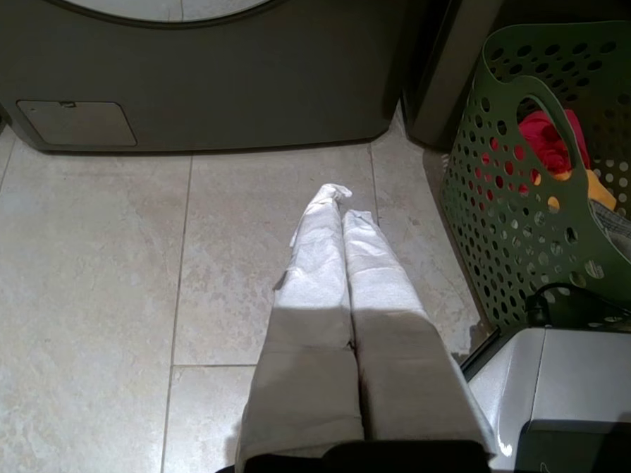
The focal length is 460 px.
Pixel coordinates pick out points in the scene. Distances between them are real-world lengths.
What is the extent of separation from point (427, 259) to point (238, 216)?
32.0 cm

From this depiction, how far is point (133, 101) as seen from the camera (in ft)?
2.220

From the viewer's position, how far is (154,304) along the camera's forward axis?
27.14 inches

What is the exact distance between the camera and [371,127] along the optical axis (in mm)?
806

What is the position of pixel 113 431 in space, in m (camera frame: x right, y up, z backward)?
(-0.275, -0.265, -0.607)

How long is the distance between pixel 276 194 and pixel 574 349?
0.501 m

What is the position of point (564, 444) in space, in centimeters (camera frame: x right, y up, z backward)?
(22.5, -18.9, -41.8)

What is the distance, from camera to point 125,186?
0.778m

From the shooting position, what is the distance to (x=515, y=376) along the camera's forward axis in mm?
451

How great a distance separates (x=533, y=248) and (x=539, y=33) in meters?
0.277

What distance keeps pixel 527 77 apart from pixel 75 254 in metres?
0.676

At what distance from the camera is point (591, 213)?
0.440 meters

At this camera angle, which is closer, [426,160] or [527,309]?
[527,309]

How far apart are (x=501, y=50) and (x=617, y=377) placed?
1.345 feet

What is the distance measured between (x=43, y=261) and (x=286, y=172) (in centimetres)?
42.4

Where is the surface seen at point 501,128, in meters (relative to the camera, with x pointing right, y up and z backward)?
(0.221, 0.129, -0.554)

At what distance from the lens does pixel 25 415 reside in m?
0.606

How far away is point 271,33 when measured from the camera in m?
0.597

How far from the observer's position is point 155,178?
78.8cm
